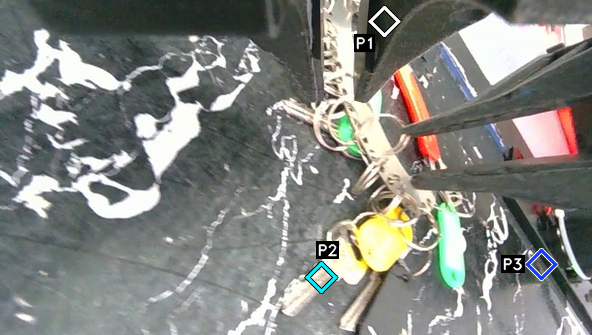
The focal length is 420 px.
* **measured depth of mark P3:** 0.345m
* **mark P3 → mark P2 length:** 0.269m
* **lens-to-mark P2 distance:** 0.165m
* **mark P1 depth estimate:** 0.078m
